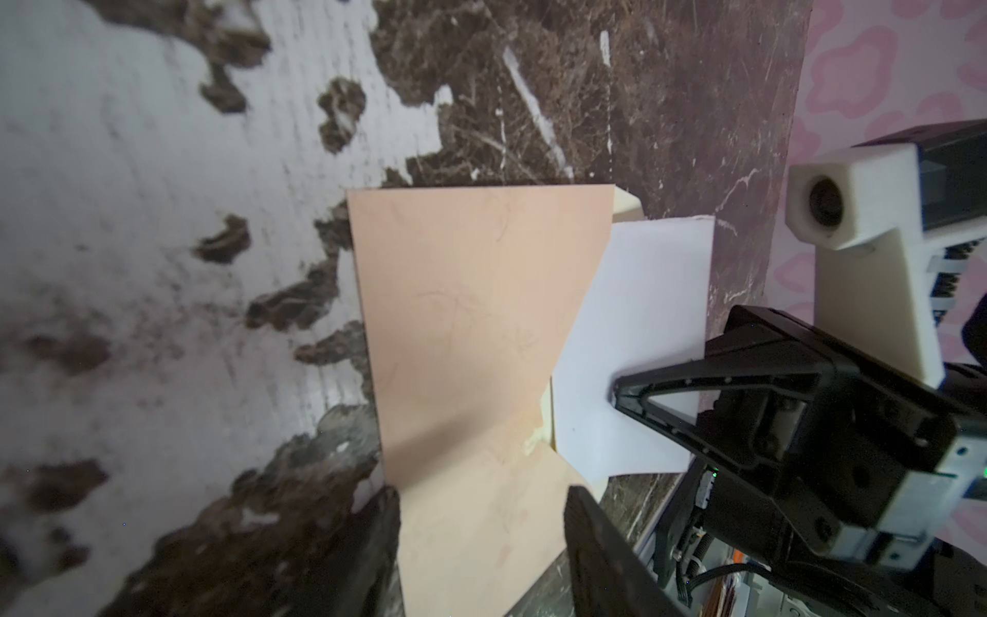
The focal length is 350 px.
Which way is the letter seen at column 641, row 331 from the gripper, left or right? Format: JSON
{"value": "right"}
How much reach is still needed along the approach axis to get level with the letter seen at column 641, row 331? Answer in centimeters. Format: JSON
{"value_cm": 8}
